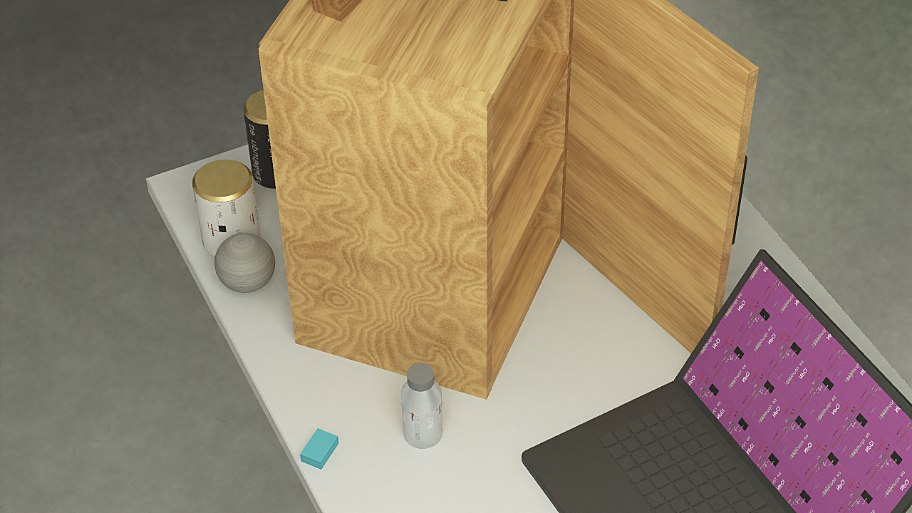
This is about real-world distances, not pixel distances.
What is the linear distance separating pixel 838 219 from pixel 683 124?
1.333 m

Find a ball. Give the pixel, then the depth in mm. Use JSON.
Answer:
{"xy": [244, 262], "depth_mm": 2062}

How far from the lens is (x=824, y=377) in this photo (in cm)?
183.7

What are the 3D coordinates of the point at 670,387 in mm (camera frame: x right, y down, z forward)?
(249, 152, 1990)

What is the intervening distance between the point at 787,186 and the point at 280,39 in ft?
5.288

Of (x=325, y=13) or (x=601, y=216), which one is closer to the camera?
(x=325, y=13)

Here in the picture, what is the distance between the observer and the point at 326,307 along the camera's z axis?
1985 millimetres

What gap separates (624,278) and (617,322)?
2.16 inches

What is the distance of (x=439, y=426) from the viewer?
6.359 feet

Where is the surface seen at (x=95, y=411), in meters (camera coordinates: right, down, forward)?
(-0.589, 0.253, 2.803)

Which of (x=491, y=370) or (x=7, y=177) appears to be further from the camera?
(x=7, y=177)

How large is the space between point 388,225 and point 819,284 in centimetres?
59.0

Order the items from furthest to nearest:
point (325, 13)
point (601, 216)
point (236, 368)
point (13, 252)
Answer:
1. point (13, 252)
2. point (236, 368)
3. point (601, 216)
4. point (325, 13)

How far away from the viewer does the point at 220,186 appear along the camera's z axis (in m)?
2.087

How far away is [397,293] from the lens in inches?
75.57

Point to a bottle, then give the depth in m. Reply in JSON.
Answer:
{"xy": [422, 407], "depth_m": 1.895}

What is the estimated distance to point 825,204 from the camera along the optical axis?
310.6cm

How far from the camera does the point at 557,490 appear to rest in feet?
6.212

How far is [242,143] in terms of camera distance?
323.5 centimetres
